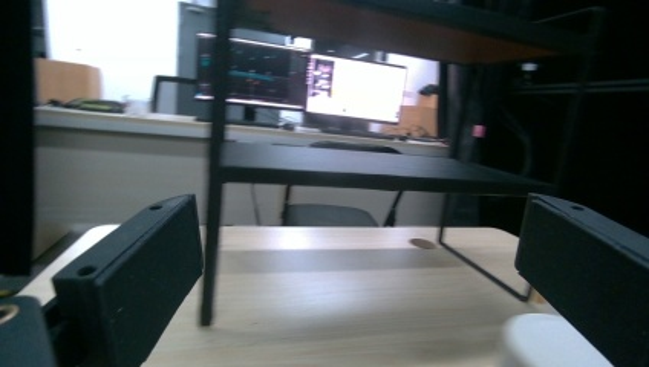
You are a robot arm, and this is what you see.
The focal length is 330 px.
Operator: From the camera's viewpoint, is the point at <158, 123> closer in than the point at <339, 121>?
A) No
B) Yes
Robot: B
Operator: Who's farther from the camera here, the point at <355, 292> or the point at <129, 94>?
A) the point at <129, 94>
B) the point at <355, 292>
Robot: A
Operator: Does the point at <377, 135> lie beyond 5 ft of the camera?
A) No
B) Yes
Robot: B
